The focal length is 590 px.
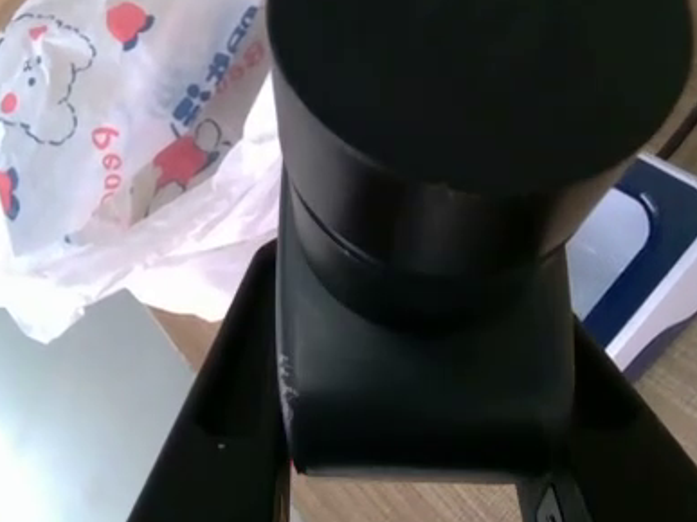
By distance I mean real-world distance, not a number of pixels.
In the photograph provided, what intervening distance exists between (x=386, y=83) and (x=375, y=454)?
0.158 ft

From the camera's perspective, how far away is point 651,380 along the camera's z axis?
23.1 cm

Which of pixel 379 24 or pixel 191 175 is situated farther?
pixel 191 175

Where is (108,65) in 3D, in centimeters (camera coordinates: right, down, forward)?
(-15.0, -12.2, 36.9)

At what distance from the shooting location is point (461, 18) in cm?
5.6

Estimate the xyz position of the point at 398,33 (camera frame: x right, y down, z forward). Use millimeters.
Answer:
(5, -21, 55)

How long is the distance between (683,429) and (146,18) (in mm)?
373

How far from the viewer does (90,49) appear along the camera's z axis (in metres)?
0.36

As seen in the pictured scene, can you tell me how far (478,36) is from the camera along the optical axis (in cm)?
5.5

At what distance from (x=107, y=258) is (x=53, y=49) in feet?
0.51

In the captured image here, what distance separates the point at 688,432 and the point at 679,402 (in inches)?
0.45

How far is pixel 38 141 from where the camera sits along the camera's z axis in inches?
13.64

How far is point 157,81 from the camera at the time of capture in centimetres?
39.2

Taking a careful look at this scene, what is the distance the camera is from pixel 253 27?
38.0 centimetres

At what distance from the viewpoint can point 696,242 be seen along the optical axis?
0.18 m

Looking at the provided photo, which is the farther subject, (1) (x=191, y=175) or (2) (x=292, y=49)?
(1) (x=191, y=175)

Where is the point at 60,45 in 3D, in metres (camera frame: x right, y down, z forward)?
(-0.169, -0.126, 0.344)

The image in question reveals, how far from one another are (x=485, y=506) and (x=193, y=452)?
0.19 m

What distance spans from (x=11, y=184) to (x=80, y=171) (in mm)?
40

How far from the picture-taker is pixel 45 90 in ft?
1.13
